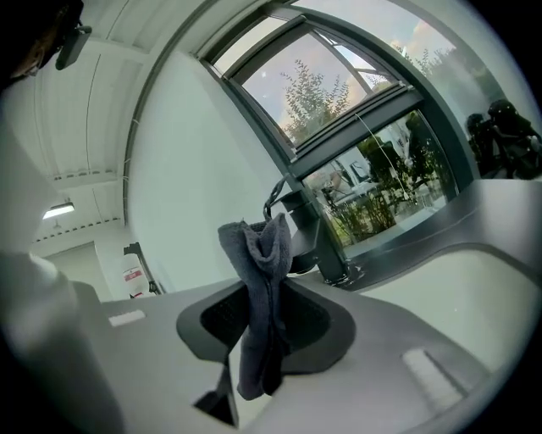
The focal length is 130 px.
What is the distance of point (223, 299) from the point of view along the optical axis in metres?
0.06

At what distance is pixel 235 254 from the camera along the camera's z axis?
91 mm

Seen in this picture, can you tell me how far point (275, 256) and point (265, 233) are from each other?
0.02m

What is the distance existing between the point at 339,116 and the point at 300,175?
316 millimetres

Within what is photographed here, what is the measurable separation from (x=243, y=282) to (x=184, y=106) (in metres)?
0.83

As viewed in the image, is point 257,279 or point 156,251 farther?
point 156,251

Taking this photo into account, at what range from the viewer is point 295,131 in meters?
0.57

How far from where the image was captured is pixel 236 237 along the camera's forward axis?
94 millimetres

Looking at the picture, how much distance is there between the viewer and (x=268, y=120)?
575 mm

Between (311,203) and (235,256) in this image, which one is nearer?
(235,256)

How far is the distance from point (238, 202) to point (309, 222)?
249 mm

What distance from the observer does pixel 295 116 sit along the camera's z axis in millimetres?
595

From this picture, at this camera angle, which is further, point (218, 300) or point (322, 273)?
point (322, 273)

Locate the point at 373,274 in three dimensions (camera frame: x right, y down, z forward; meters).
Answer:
(0.181, 0.104, 0.171)

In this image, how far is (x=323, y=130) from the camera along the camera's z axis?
47.1cm

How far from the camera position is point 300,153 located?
536 mm

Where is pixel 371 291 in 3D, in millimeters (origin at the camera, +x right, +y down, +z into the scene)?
(161, 122, 150)

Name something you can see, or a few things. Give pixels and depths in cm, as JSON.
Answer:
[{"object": "cloth", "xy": [258, 247], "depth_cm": 9.5}, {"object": "faucet", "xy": [312, 228], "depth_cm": 19.2}]
